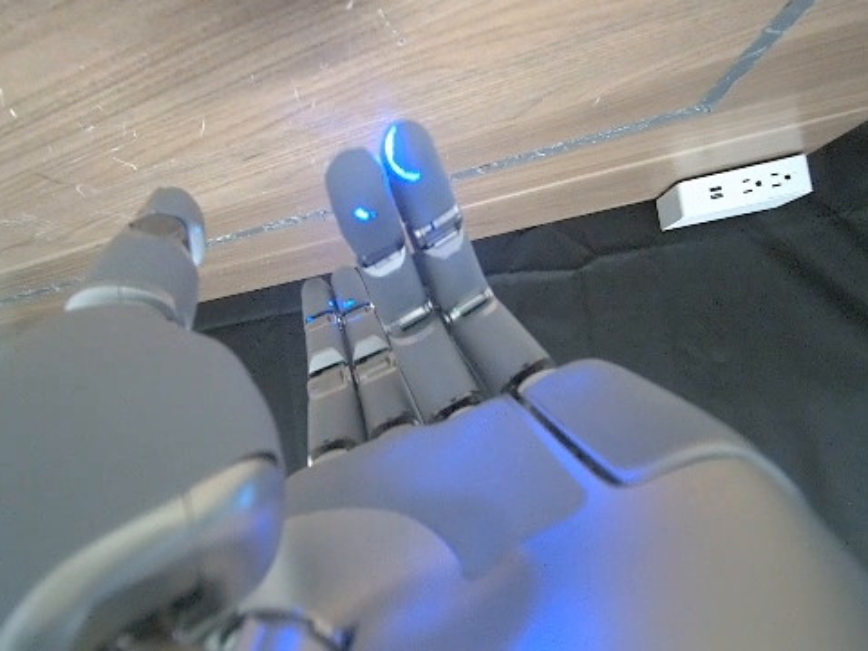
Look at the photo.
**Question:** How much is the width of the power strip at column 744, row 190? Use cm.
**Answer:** The power strip at column 744, row 190: about 5.2 centimeters.

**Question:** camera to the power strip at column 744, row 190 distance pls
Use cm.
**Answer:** About 49.9 centimeters from the camera.

